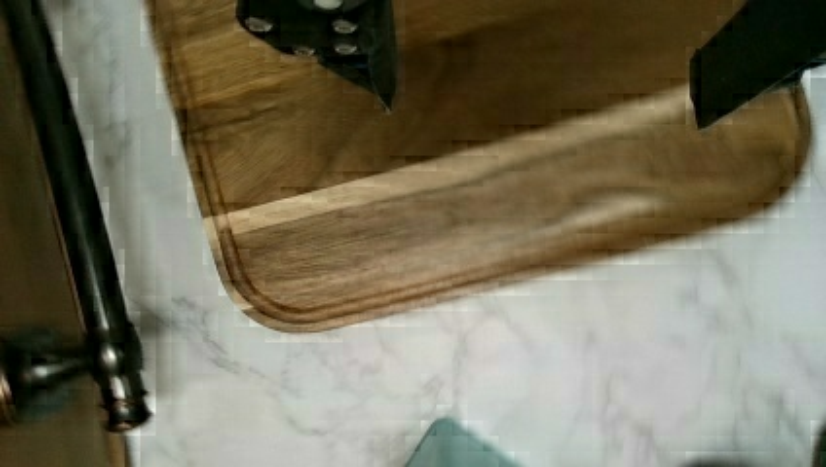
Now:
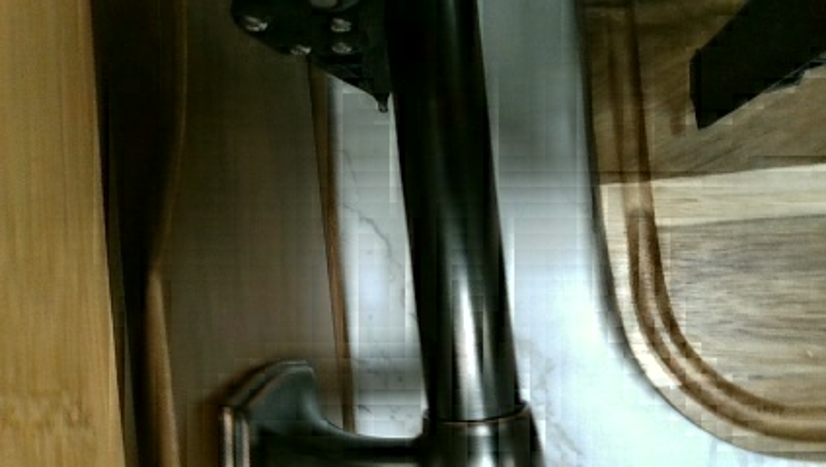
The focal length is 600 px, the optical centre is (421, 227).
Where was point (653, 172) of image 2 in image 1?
[227, 209]
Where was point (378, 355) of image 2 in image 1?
hidden
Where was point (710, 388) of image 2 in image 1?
[269, 306]
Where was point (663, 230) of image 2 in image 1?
[236, 236]
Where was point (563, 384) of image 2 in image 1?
[212, 320]
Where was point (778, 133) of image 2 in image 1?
[279, 183]
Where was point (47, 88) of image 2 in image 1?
out of view
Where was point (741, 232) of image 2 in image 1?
[270, 232]
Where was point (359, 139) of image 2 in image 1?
hidden
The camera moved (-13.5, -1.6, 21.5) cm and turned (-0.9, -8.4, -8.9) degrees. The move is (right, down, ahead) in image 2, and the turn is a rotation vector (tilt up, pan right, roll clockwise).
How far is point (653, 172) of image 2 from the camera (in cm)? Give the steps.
Match in image 1: (227, 209)
Lens distortion: small
Without the rotation = (227, 209) rotated by (0.9, 8.4, 8.9) degrees = (326, 178)
Disparity in x = 326 − 653 = -327 px
Pixels from centre = 326 − 421 = -95 px
Depth = (focal length × move right − pixels from centre × move ahead) ÷ disparity = (600 × (-13.5) − (-95) × 21.5) ÷ (-327) = (-8100 − (-2042.5)) ÷ (-327) = -6057.5 ÷ (-327) = 18.5 cm
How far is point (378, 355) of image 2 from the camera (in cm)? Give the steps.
Match in image 1: hidden, so can't triangulate
Depth by eye ≈ 21.0 cm
